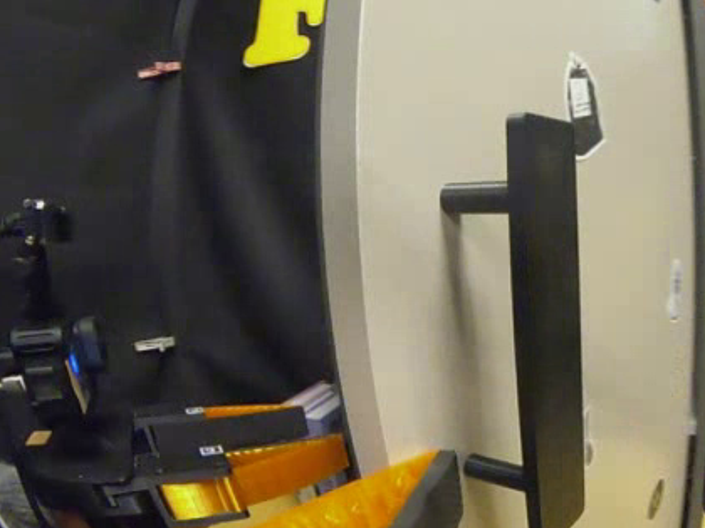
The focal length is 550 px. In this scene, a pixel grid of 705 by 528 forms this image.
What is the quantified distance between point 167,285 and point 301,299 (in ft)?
1.164

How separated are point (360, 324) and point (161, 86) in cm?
123.4

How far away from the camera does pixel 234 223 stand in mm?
1130

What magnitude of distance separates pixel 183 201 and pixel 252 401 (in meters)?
0.512

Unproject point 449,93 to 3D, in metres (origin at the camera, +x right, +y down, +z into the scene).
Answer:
(0.030, -0.064, 0.168)

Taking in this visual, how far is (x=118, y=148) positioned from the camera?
3.623ft

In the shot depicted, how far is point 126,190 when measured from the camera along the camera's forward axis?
1122mm

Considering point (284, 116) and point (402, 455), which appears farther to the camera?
point (284, 116)

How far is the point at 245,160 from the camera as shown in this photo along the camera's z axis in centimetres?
110.6

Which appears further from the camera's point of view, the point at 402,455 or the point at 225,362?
the point at 225,362

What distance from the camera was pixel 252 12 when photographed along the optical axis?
1096mm

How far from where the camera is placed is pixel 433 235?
0.167 metres

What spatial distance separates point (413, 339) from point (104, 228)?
108.3 cm

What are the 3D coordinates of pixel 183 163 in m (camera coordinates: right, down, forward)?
(-0.402, -0.240, 1.183)

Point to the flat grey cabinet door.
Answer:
[494,267]

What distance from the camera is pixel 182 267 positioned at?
1.209m

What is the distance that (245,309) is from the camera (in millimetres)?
1145

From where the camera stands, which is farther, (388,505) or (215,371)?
(215,371)
